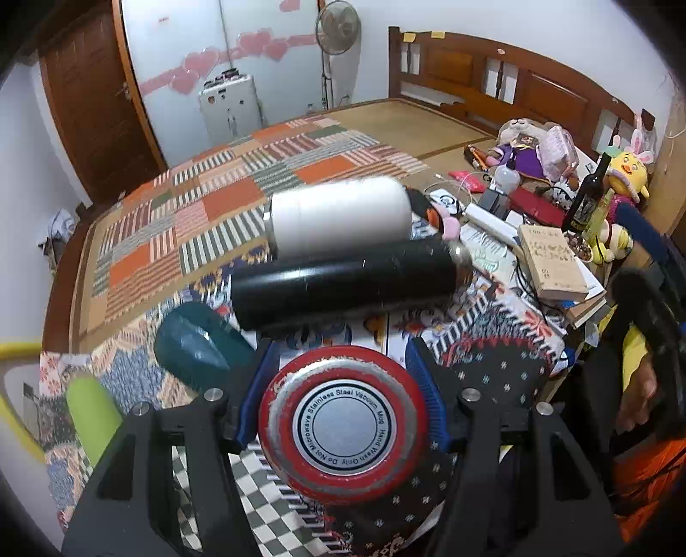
Estimate the camera's range to the patterned cloth at column 493, row 343. Answer in a sentence.
From the lens, the patterned cloth at column 493, row 343 is about 21.7 centimetres away.

Can you tell me which is farther away, the teal cup at column 195, row 347 or the surface at column 152, row 216? Answer in a sentence.
Between the teal cup at column 195, row 347 and the surface at column 152, row 216, the object deeper in the scene is the surface at column 152, row 216.

Is the red vacuum mug at column 343, row 431 less than 10 centimetres out from the lens? True or false?
true

